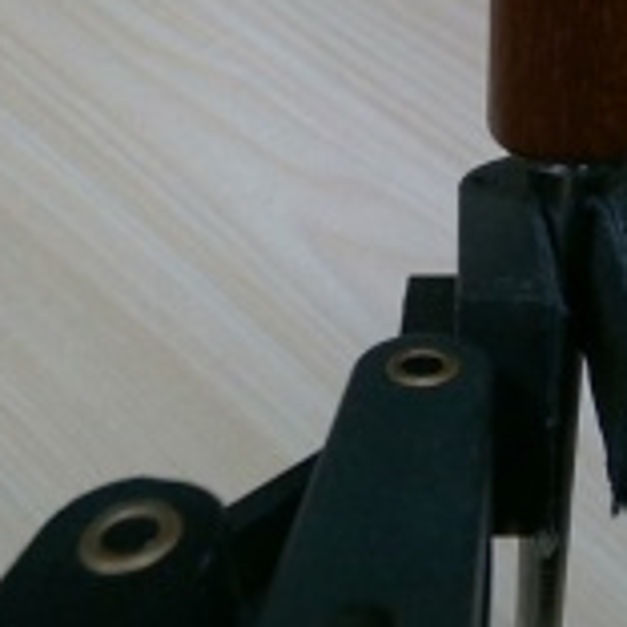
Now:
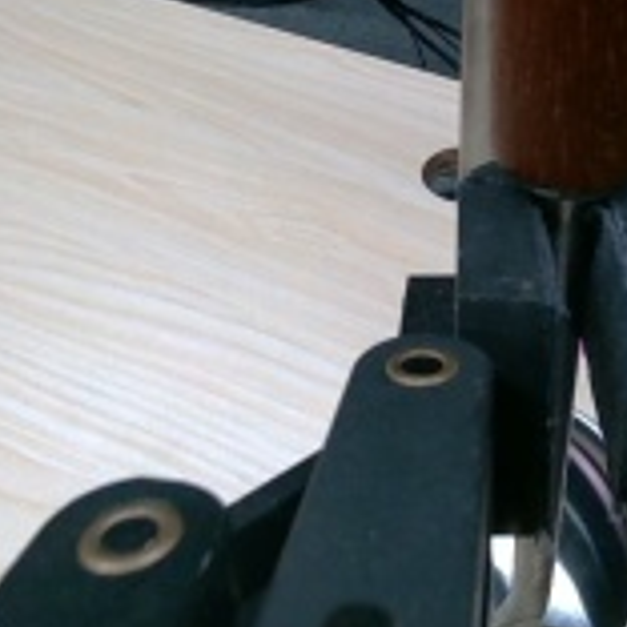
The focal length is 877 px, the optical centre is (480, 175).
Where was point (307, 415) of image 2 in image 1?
hidden
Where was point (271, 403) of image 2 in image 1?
hidden
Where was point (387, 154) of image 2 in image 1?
out of view
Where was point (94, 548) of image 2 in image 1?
on the gripper
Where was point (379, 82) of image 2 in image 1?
out of view
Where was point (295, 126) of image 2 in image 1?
out of view
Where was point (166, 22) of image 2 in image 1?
out of view
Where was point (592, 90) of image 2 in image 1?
on the gripper
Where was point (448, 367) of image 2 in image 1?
on the gripper
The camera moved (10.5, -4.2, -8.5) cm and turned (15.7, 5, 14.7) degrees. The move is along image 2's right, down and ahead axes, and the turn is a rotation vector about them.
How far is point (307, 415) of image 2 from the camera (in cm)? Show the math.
Match in image 1: hidden, so can't triangulate
Estimated depth ≈ 38.3 cm
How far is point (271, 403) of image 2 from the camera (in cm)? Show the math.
Match in image 1: hidden, so can't triangulate
Estimated depth ≈ 38.8 cm
